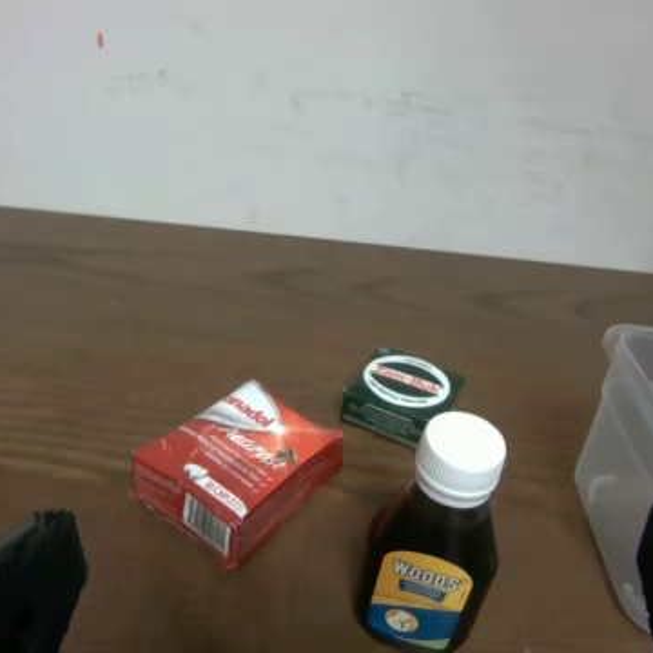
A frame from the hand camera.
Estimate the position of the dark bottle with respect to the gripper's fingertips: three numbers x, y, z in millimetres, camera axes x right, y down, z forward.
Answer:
(31, 57, 127)
